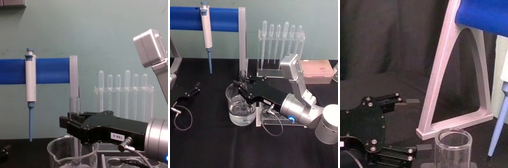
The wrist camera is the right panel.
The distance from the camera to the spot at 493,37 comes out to 88.2 cm.
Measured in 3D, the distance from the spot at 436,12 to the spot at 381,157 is 56.5 cm.
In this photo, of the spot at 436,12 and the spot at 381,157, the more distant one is the spot at 436,12.
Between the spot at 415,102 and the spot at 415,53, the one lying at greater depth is the spot at 415,53.
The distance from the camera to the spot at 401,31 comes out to 81.0 cm.
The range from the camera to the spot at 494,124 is 58.2 cm.
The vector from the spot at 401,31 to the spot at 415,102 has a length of 45.2 cm.
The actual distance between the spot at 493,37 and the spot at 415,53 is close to 25.0 cm.
